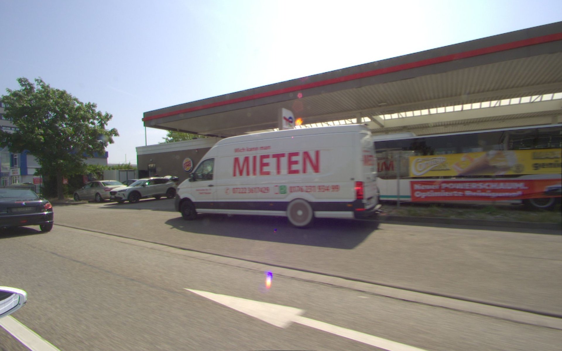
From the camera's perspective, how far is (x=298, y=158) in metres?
8.11

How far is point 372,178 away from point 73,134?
70.7 feet

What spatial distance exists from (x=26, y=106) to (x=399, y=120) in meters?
25.3

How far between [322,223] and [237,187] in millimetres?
2857

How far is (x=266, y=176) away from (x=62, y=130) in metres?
17.2

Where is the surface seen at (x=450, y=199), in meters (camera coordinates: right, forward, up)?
(5.74, 9.73, -0.60)

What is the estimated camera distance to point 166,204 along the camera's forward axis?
56.9 ft

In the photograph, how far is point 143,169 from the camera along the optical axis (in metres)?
27.9

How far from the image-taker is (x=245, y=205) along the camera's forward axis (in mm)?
8950

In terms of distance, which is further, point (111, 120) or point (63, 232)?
point (111, 120)

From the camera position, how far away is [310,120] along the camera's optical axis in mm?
18307

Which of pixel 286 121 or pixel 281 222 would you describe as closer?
pixel 281 222

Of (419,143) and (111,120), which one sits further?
(111,120)

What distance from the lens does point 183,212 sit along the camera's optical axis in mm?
10385

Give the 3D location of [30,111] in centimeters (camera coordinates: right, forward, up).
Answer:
(-1726, 1974, 455)

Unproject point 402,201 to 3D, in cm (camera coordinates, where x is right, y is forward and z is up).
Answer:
(508, 1210, -84)

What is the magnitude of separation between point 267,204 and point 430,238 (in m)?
4.37

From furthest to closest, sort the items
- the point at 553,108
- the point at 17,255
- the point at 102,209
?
the point at 553,108
the point at 102,209
the point at 17,255

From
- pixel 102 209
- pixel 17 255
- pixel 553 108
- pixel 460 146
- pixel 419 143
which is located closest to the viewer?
pixel 17 255

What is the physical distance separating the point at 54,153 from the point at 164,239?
1776cm

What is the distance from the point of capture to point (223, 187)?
30.8 feet

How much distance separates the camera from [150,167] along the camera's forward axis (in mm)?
27760

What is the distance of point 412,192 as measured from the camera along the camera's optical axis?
33.6ft
